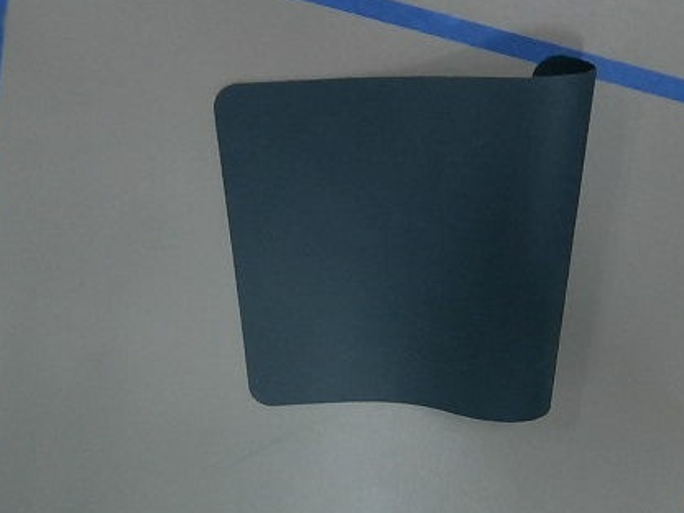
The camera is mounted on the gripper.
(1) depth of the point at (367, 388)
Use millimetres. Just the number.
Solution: 390
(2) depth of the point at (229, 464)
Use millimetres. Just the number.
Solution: 413
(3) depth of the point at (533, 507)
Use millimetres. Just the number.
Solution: 418
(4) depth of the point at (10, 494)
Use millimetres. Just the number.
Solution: 425
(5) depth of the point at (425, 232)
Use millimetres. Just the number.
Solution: 353
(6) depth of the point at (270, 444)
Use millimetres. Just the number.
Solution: 408
